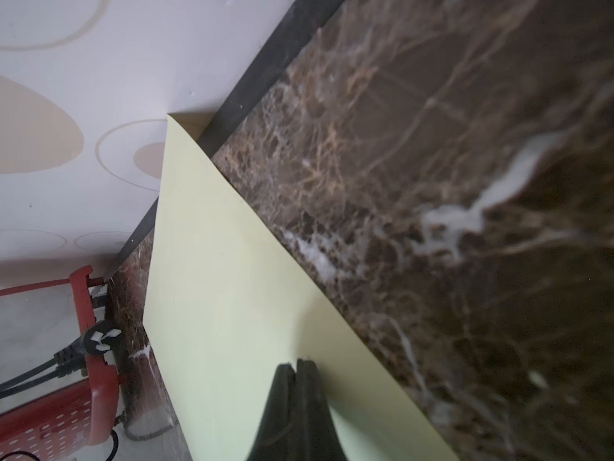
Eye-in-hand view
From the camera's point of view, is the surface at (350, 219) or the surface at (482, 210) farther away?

The surface at (350, 219)

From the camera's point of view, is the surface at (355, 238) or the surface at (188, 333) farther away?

The surface at (188, 333)

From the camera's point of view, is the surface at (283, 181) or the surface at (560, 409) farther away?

The surface at (283, 181)

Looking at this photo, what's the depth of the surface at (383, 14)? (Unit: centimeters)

Roughly 6.6 cm

